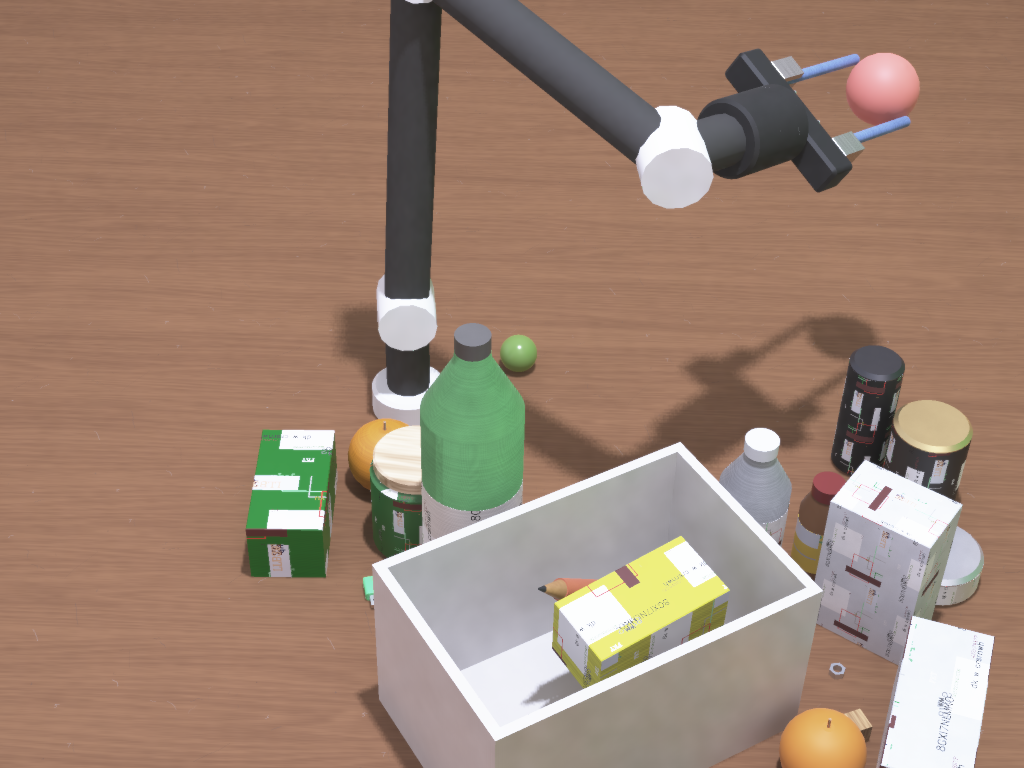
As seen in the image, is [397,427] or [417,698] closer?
[417,698]

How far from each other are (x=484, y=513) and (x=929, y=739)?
403 millimetres

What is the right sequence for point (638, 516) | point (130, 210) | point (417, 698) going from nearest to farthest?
1. point (417, 698)
2. point (638, 516)
3. point (130, 210)

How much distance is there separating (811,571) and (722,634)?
286mm

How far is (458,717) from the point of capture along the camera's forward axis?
126.6 centimetres

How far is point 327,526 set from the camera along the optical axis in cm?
156.1

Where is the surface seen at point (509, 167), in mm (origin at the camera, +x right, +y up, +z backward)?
(-3, 271, -2088)

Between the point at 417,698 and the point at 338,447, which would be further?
the point at 338,447

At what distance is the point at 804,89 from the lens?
2.246 m

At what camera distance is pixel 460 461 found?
1.370m

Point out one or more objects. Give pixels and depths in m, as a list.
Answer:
- can (867, 407): 1.608 m
- ball (518, 353): 1.759 m

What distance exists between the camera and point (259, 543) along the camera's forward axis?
152.4 cm

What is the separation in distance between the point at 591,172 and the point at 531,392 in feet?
1.409

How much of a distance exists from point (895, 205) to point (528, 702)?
89.8cm

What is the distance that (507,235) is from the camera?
1977mm

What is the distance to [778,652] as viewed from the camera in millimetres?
1346

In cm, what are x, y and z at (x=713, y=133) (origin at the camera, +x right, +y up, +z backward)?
(16.3, 20.2, -134.6)

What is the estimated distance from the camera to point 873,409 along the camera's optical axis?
5.276ft
